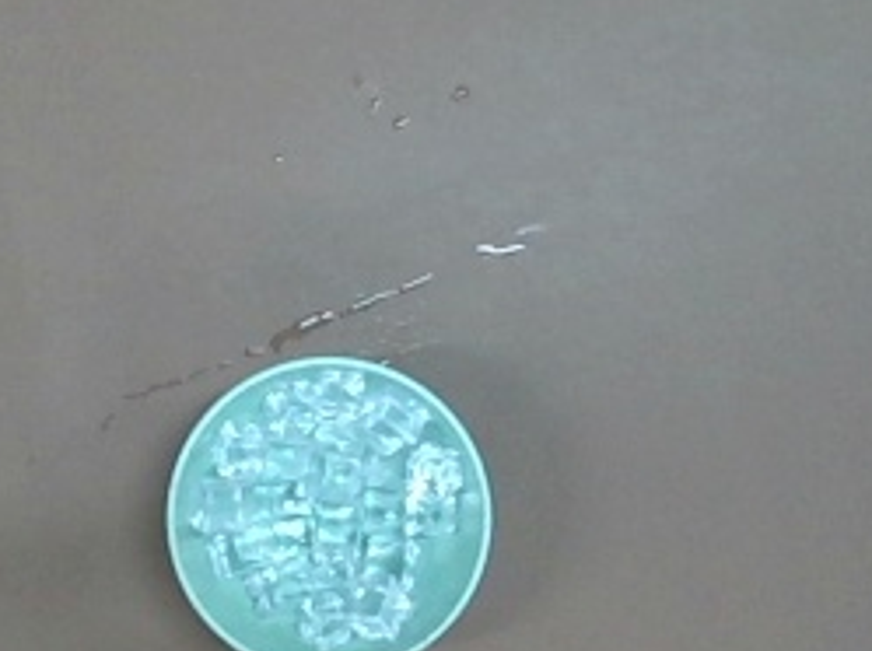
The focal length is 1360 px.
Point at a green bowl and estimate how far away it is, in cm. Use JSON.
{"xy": [453, 558], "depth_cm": 57.6}
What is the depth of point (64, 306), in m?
0.609
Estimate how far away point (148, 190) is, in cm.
60.3
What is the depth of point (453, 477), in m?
0.576
